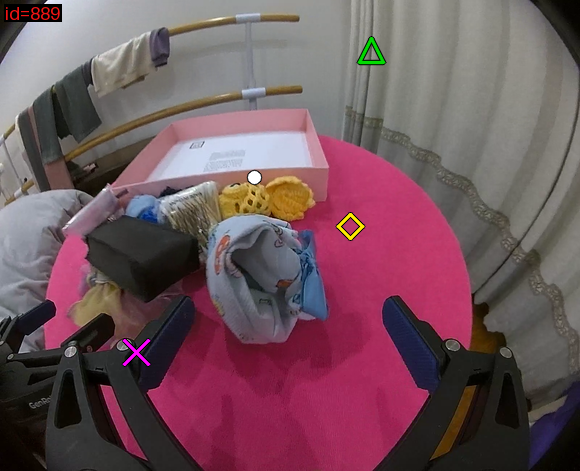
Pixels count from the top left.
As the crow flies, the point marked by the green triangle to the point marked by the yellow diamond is 1445 millimetres.
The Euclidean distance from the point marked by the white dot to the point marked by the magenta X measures 207 millimetres.
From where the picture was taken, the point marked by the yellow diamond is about 242 millimetres away.
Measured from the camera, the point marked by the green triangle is 981 millimetres away.
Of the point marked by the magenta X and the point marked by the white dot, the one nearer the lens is the point marked by the magenta X.
